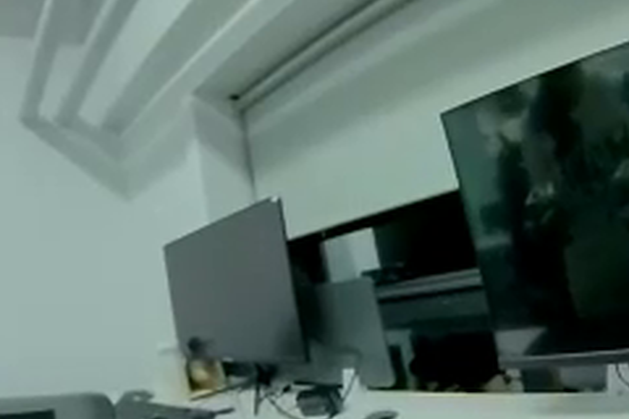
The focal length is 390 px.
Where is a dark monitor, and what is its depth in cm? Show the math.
Pixel: (229, 271)
Endpoints: (220, 221), (244, 361)
Apparent span = sqrt((244 - 220)^2 + (361 - 221)^2) = 142 px
Actual span ≈ 34.6 cm
Distance = focal length * actual span / apparent span = 390 * 34.6 / 142 = 95.0 cm
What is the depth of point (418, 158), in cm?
102.3
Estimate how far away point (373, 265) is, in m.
1.245
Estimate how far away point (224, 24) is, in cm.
123.1
